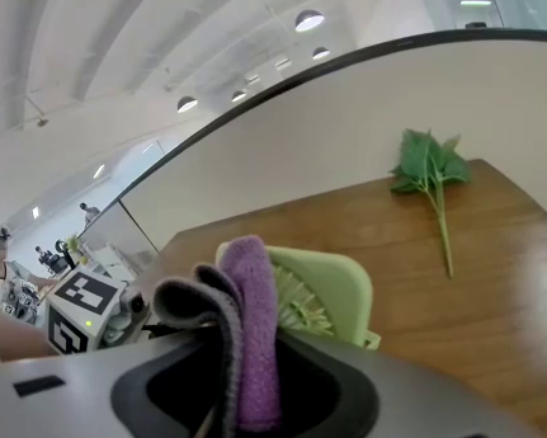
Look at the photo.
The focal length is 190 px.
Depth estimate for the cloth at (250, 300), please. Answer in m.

0.097 meters

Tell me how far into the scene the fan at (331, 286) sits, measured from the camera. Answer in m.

0.096 meters

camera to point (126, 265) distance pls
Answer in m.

0.781 meters

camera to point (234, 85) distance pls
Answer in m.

5.026 meters

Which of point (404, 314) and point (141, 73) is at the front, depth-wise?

Point (404, 314)

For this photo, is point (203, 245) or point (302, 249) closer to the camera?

Point (302, 249)

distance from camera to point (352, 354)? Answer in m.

0.068 meters

